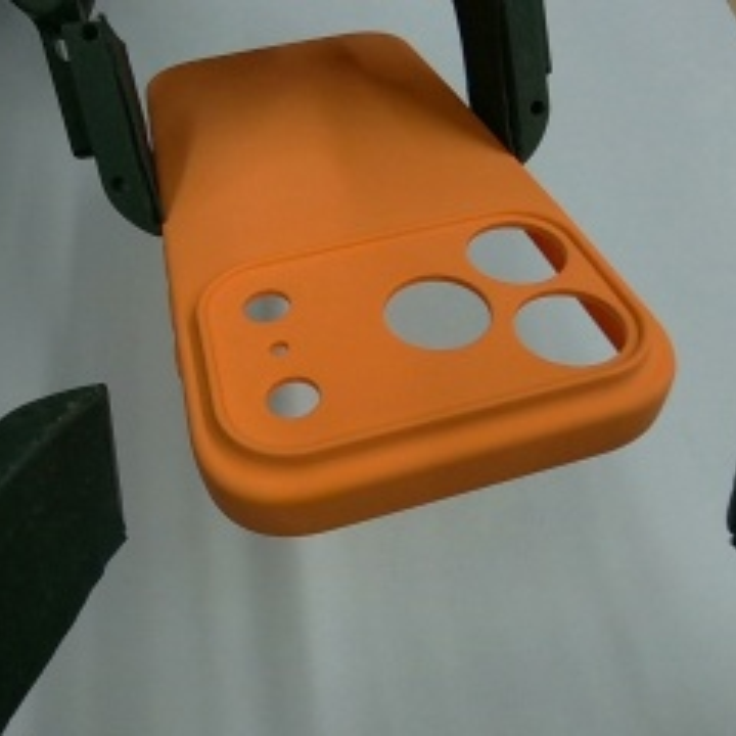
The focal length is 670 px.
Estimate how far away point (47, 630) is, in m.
0.076
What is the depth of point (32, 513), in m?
0.072
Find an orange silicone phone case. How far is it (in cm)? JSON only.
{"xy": [338, 176], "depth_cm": 14.1}
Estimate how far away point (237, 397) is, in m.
0.099
